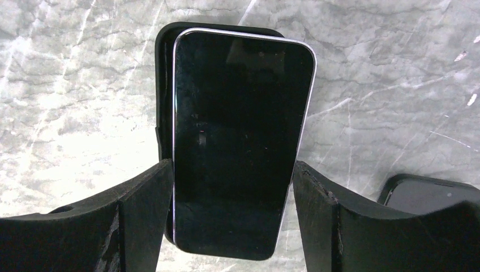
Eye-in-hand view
Q: Judging by the image, how wide do you think the phone is? Answer in a sentence.
A: The phone is approximately 2.9 inches in width.
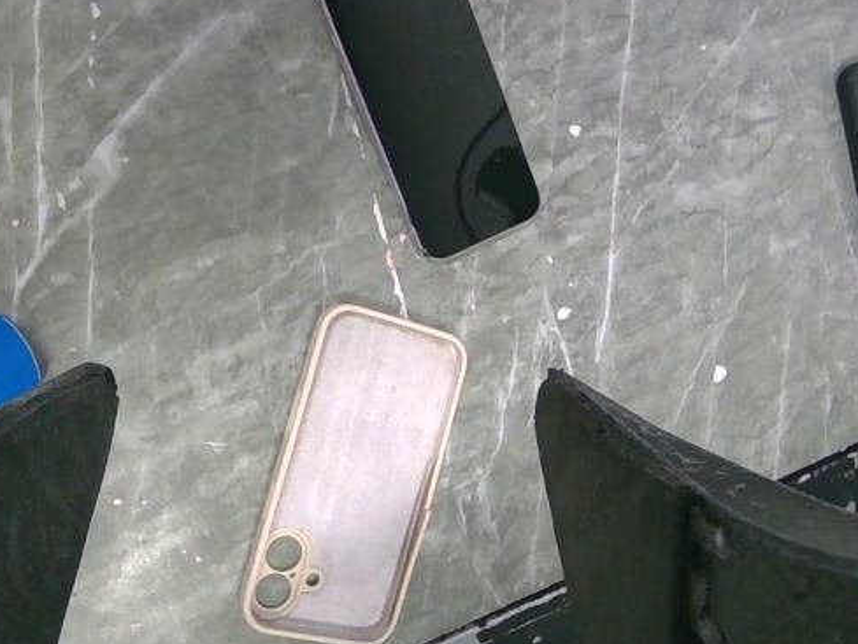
Q: Judging by the image, how wide do you think the phone case is? Answer in a sentence.
A: The phone case is approximately 3.1 inches in width.
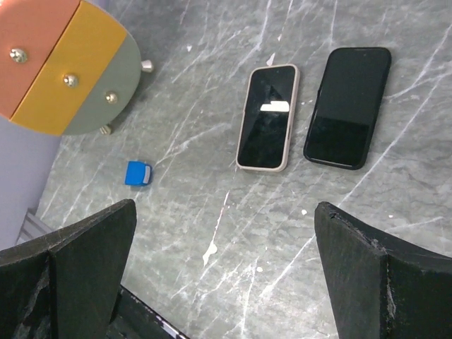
Q: Judging by the image, how wide do you think the bare phone is? Answer in a sentence.
A: The bare phone is approximately 3.0 inches in width.
